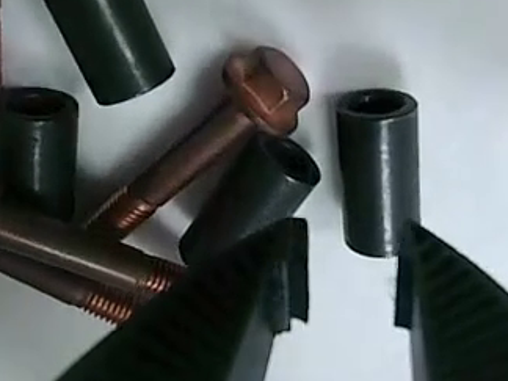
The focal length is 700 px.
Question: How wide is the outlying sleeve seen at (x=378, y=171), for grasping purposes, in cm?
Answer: It measures about 1.7 centimetres.

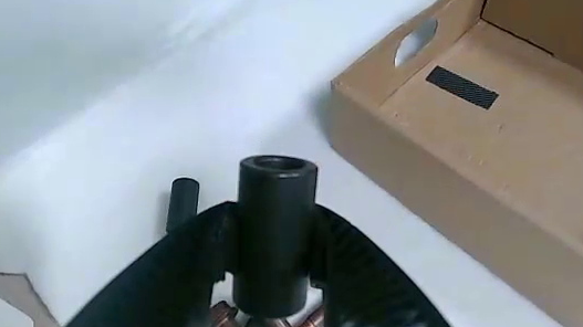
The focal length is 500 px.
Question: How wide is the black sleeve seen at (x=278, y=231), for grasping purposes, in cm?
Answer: It measures about 1.9 centimetres.

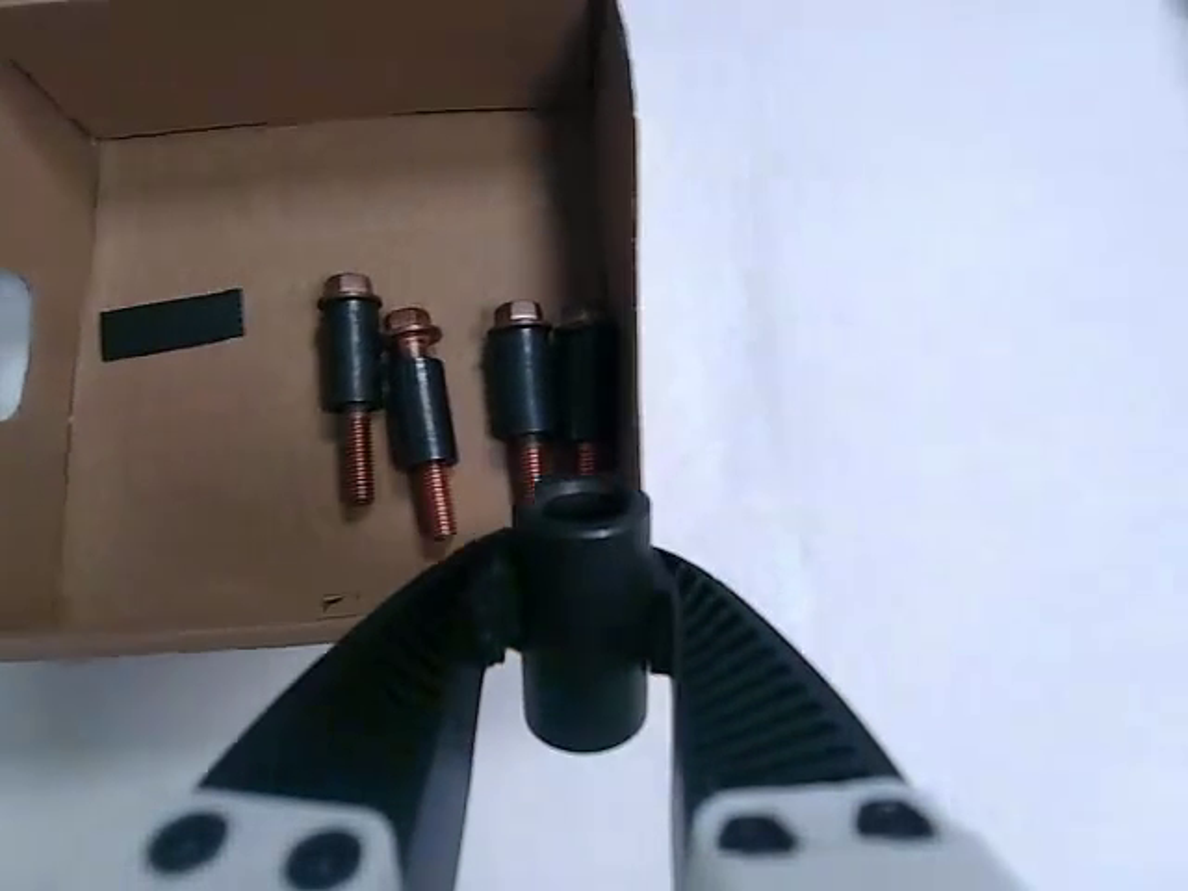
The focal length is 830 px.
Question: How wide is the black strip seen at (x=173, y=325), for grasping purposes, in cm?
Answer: It measures about 1.7 centimetres.

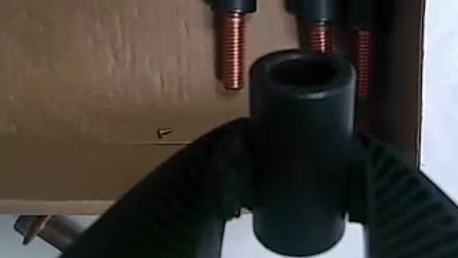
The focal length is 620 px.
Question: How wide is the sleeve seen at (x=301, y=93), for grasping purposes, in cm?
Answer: It measures about 2.1 centimetres.

